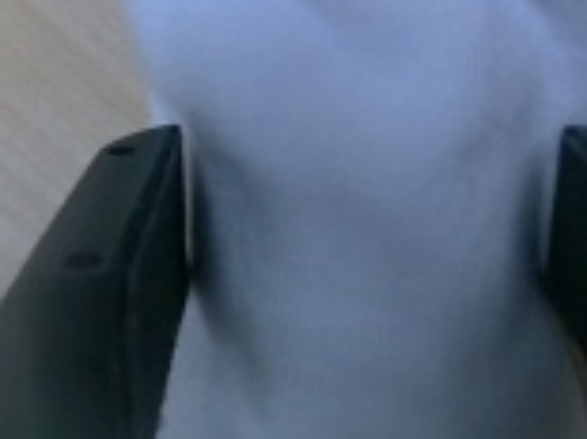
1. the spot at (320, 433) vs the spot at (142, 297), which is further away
The spot at (320, 433).
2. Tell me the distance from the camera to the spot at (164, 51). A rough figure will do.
9 cm.
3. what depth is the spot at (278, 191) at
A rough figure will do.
9 cm.
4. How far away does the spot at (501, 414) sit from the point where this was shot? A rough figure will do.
9 cm.
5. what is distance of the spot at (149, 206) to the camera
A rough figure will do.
8 cm.
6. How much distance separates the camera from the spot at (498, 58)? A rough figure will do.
8 cm.
